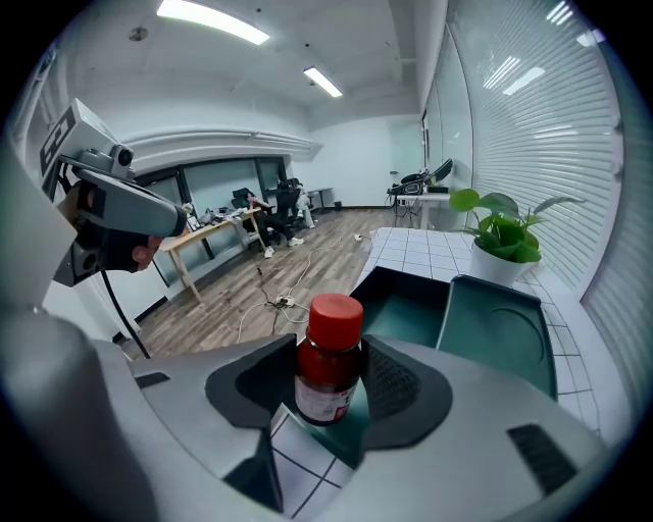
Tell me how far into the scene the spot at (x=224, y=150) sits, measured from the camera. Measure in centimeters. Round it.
Its depth is about 205 centimeters.
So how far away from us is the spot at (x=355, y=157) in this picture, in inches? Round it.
Roughly 143 inches from the viewpoint.
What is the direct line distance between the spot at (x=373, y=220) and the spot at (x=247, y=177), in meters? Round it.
The distance is about 2.92 meters.
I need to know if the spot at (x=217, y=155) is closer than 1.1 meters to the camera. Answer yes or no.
no
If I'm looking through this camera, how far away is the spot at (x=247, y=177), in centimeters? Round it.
The spot at (x=247, y=177) sits about 290 centimeters away.
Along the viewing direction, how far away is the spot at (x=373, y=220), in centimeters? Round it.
It's about 325 centimeters away.
